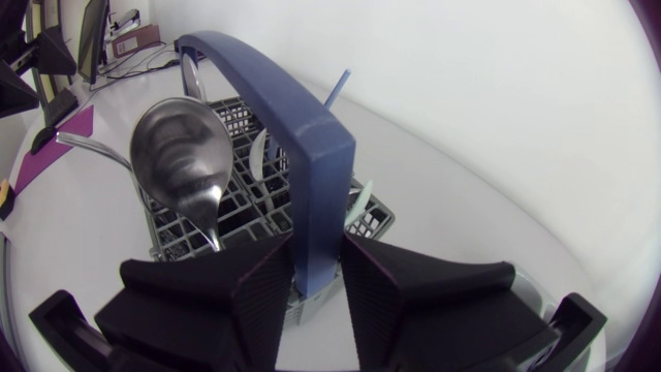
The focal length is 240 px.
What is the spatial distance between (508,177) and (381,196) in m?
0.289

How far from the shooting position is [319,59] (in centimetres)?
55.1

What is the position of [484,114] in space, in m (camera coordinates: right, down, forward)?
(0.303, -0.111, 0.349)

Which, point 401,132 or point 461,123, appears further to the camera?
point 401,132

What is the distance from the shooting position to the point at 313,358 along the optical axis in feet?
0.564

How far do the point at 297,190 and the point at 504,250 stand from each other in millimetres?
380

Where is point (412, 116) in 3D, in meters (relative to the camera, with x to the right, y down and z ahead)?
(0.194, -0.123, 0.462)

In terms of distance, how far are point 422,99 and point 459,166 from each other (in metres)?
0.153

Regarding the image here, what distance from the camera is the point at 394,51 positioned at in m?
0.416

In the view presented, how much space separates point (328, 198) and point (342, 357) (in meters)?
0.200

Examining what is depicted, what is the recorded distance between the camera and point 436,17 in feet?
1.046

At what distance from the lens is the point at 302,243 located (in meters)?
0.080

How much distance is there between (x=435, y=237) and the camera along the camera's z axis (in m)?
0.287

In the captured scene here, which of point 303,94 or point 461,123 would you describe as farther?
point 461,123

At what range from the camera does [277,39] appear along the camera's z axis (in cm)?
61.3

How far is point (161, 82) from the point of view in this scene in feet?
1.853

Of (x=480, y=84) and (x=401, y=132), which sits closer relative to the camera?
(x=480, y=84)
